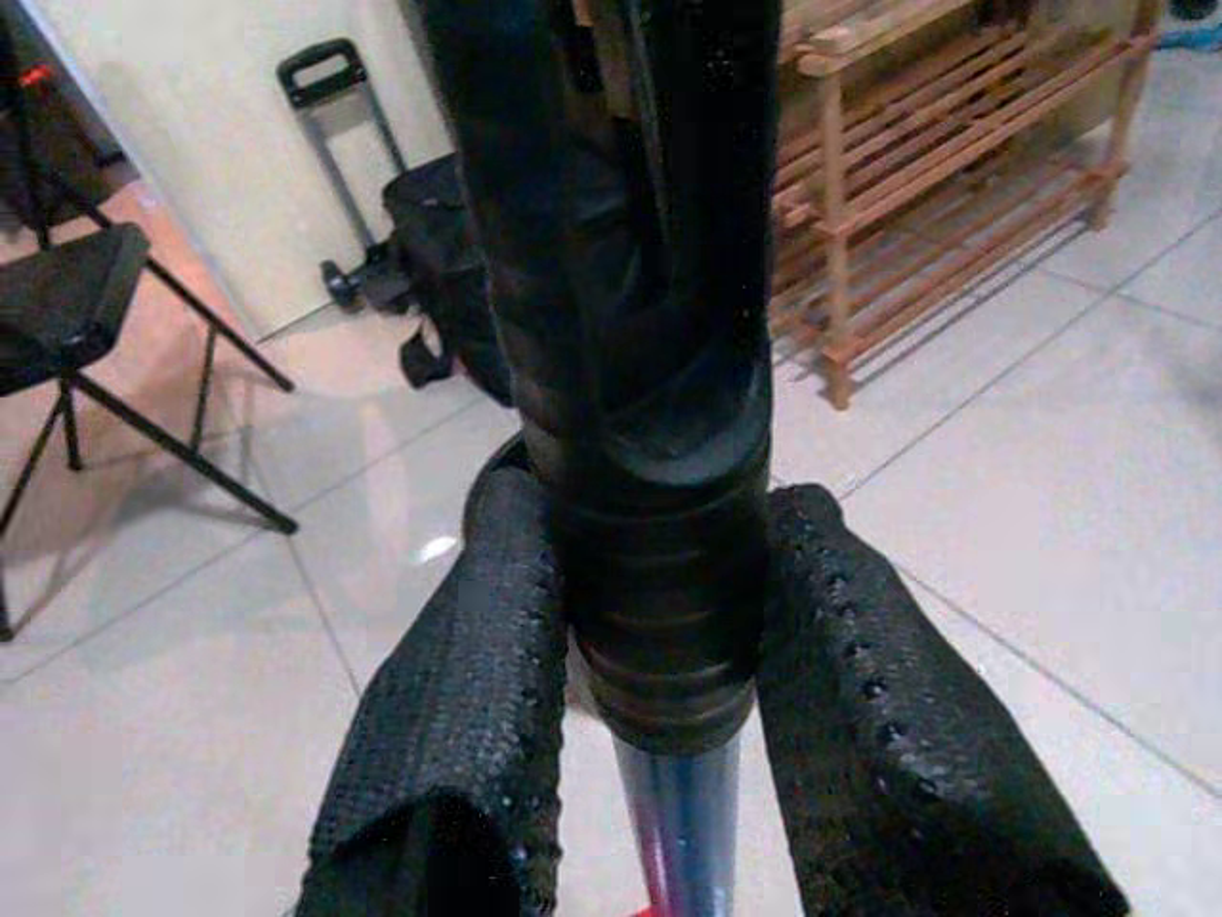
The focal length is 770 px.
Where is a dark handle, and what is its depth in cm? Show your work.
Pixel: (302, 94)
Opposite edges: (284, 90), (357, 54)
Size in pixels = √((357 − 284)² + (90 − 54)²) = 81 px
Actual size ≈ 14.3 cm
Depth = focal length × actual size ÷ size in pixels = 770 × 14.3 ÷ 81 = 135.9 cm
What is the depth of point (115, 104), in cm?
127.7
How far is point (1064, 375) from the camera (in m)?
0.941
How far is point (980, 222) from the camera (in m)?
1.125
